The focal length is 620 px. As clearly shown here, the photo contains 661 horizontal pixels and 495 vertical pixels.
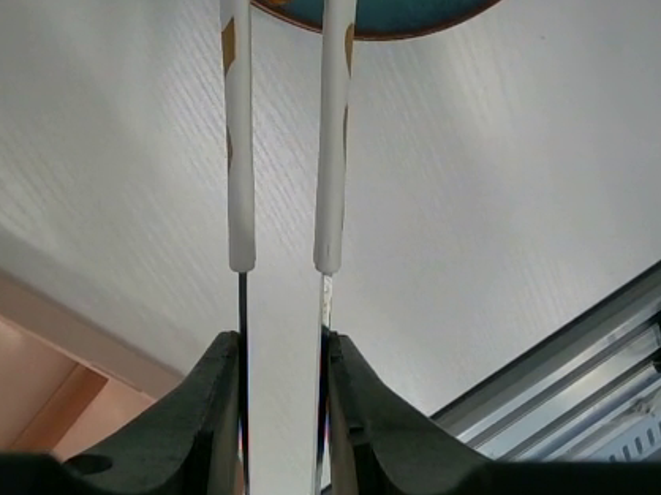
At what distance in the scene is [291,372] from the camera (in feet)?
1.088

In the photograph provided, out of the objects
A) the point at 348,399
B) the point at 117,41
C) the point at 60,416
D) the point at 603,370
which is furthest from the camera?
the point at 603,370

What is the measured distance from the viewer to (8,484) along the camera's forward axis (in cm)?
3.1

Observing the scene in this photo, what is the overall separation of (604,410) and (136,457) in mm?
426

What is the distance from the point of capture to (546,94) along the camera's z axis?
1.082 feet

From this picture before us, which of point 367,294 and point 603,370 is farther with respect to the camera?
point 603,370

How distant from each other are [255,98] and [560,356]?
0.850 ft

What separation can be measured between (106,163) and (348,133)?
0.112 meters

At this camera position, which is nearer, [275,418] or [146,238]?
[146,238]

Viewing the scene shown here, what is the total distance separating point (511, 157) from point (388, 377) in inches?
5.51

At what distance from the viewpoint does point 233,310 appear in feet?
1.004

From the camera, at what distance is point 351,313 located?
1.093ft

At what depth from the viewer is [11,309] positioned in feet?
0.768

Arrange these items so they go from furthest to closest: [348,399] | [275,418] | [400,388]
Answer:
1. [400,388]
2. [275,418]
3. [348,399]

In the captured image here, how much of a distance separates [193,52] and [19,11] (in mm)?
68

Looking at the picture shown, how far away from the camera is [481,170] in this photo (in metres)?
0.331

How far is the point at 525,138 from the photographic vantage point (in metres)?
0.335

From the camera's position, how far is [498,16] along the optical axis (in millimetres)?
305

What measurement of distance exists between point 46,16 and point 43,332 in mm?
124

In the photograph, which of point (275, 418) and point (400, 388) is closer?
point (275, 418)

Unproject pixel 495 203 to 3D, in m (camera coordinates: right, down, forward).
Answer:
(0.090, -0.024, 0.342)

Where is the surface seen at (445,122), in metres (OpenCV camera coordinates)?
(0.057, -0.062, 0.314)

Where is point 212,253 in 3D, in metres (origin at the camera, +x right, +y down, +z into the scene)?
(-0.056, 0.003, 0.292)
